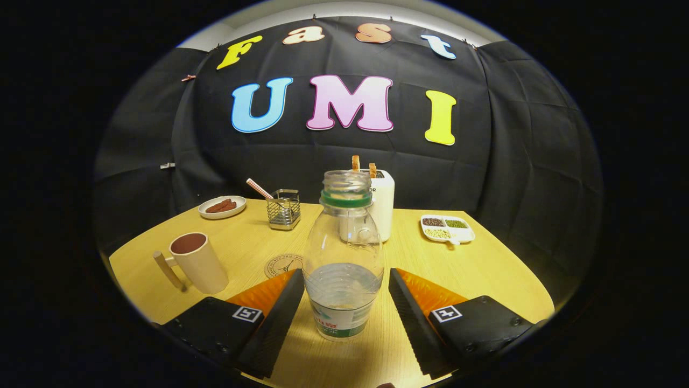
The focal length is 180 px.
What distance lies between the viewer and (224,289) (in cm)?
20.5

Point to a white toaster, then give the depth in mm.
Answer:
(382, 207), 359 mm

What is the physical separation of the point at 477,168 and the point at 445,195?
0.239 m

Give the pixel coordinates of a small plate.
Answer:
(222,207)

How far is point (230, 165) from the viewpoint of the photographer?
70.5 cm

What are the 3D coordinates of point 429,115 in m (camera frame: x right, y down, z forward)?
(0.342, -0.421, 0.612)

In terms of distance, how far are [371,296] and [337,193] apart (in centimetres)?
9.0

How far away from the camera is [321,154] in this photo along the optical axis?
2.224 ft

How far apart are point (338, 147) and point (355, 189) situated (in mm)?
615

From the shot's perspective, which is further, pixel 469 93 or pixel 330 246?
pixel 469 93

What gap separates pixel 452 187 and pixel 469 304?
2.543 ft

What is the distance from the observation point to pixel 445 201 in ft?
2.396

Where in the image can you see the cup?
(197, 262)

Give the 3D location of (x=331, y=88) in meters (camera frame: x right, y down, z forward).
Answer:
(-0.073, -0.536, 0.585)

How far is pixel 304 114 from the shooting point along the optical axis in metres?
0.625

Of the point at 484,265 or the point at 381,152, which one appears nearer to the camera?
the point at 484,265

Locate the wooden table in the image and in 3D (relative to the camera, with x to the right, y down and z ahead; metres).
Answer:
[484, 269], at (0.287, 0.166, 0.263)

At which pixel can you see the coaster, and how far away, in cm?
(282, 265), 28.9 cm

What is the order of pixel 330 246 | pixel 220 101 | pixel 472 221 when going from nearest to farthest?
1. pixel 330 246
2. pixel 472 221
3. pixel 220 101

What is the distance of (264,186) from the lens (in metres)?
0.736

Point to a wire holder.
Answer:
(284, 209)

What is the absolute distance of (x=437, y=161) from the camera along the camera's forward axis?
2.206 ft

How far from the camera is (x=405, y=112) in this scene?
2.011ft
